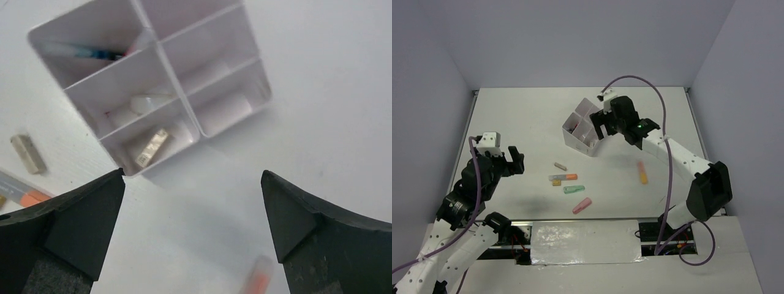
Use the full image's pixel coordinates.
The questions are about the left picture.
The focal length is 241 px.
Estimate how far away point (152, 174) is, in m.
0.327
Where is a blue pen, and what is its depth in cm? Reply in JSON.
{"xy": [82, 50], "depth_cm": 23.8}
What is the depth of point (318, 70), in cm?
35.4
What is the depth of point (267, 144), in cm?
34.1
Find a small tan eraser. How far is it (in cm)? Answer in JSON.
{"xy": [152, 147], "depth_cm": 29.7}
